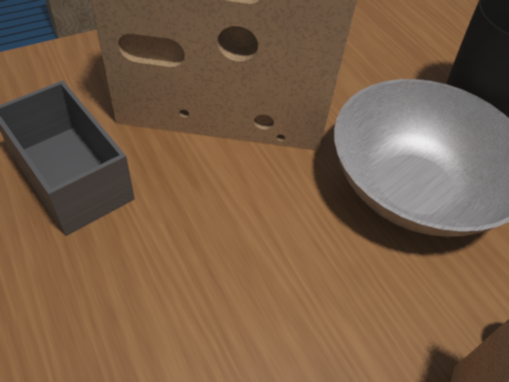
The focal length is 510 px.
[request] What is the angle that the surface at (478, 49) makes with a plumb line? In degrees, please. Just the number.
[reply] 2
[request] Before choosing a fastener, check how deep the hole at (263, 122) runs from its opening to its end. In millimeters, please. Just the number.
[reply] 6
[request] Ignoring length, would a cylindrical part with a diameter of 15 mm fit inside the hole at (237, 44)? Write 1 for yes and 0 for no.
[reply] 1
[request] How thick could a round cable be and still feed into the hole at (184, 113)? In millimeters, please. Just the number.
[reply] 8
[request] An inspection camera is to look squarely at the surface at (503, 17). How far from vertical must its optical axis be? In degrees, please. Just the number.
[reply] 87
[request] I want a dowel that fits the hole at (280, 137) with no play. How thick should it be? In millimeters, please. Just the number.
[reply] 8
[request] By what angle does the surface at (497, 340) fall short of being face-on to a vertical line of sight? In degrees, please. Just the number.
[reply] 90
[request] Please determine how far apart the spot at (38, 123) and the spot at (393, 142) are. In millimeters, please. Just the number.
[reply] 289
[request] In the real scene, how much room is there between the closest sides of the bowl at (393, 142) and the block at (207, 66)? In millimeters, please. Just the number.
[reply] 8
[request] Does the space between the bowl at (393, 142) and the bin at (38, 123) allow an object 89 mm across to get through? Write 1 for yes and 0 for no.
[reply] 1
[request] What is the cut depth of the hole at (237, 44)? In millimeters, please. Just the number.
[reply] 17
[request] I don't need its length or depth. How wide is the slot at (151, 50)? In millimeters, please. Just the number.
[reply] 25
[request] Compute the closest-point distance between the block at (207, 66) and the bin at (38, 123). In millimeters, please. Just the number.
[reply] 29
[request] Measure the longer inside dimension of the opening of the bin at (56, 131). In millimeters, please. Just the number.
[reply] 88
